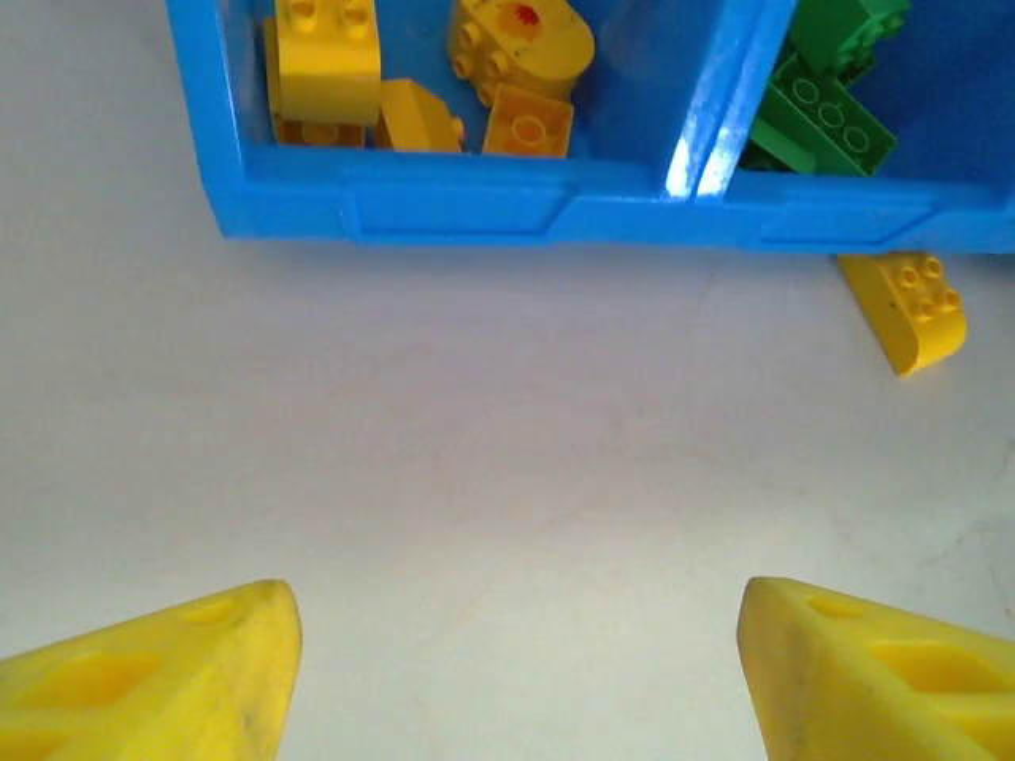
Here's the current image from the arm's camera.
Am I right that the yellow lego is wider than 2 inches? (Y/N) N
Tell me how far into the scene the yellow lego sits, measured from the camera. 10.5 inches
